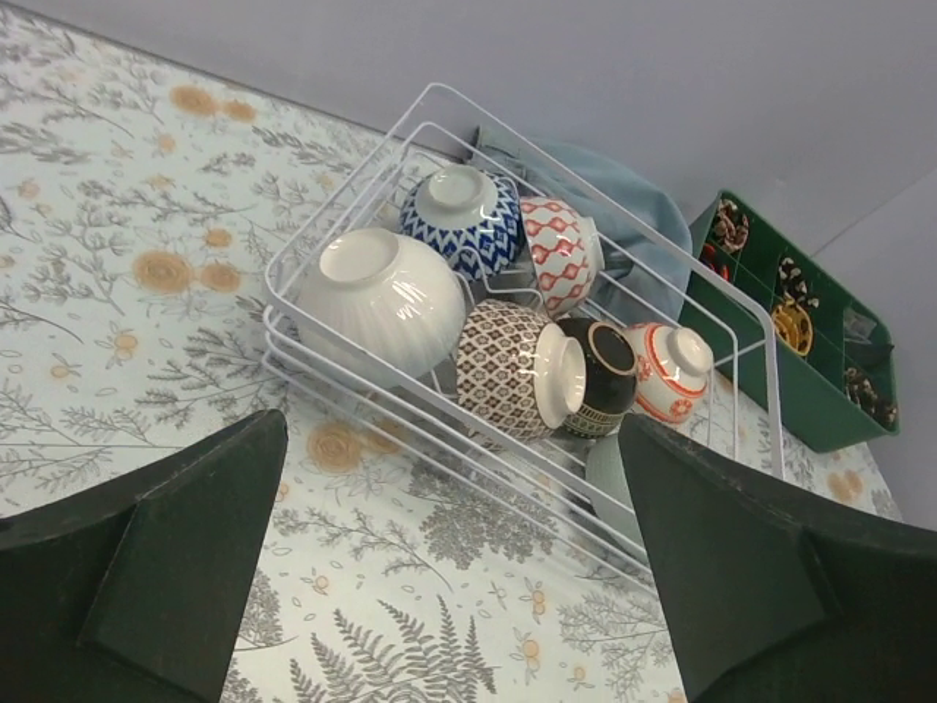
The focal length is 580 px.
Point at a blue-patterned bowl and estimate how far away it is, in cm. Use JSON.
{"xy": [463, 208], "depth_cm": 45.7}
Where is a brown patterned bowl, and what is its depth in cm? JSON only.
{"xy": [519, 366], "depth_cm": 37.6}
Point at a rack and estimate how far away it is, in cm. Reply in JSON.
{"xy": [454, 440], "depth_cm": 46.3}
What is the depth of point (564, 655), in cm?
41.1
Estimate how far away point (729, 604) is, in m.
0.092
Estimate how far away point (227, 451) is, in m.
0.113
